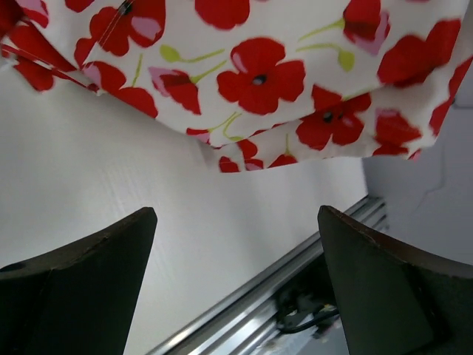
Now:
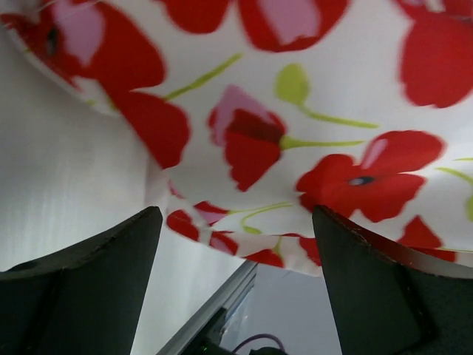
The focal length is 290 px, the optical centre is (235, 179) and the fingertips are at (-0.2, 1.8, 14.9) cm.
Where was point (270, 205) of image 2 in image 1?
[229, 117]
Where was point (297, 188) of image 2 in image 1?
[229, 100]
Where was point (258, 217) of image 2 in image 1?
[231, 128]
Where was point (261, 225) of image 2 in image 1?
[237, 133]
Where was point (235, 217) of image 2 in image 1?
[217, 133]
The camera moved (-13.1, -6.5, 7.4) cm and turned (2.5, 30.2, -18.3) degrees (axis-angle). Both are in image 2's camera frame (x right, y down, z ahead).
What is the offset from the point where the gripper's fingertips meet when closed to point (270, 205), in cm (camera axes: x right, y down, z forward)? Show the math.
Same point in image 1: (229, 117)
Lens distortion: small
Without the rotation = (229, 117) rotated by (-2.5, -30.2, 18.3) degrees = (85, 97)
Shift in x = 85 - 270 = -185 px
Pixels from centre = 85 - 235 = -150 px
Depth = (focal length * move right - pixels from centre * move ahead) / shift = (290 * (-13.1) - (-150) * 7.4) / (-185) = (-3799 - (-1110)) / (-185) = -2689 / (-185) = 14.5 cm
Right of the camera = (x - centre x) * depth / focal length = (270 - 235) * 14.5 / 290 = 1.8 cm
Down from the camera = (y - centre y) * depth / focal length = (205 - 179) * 14.5 / 290 = 1.3 cm
From the fingertips = (right, down, depth) - fingertips = (1.8, 1.3, 14.5) - (-0.2, 1.8, 14.9) = (2.0, -0.5, -0.4) cm
Between the fingers? yes
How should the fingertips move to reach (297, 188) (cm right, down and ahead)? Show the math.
Same point in image 1: (229, 100)
Lens distortion: small
Without the rotation = (229, 100) rotated by (-2.5, -30.2, 18.3) degrees = (92, 79)
Shift in x = 92 - 297 = -205 px
Pixels from centre = 92 - 235 = -143 px
Depth = (focal length * move right - pixels from centre * move ahead) / shift = (290 * (-13.1) - (-143) * 7.4) / (-205) = (-3799 - (-1058.2)) / (-205) = -2740.8 / (-205) = 13.4 cm
Right of the camera = (x - centre x) * depth / focal length = (297 - 235) * 13.4 / 290 = 2.9 cm
Down from the camera = (y - centre y) * depth / focal length = (188 - 179) * 13.4 / 290 = 0.4 cm
From the fingertips = (right, down, depth) - fingertips = (2.9, 0.4, 13.4) - (-0.2, 1.8, 14.9) = (3.1, -1.4, -1.5) cm
Between the fingers? no
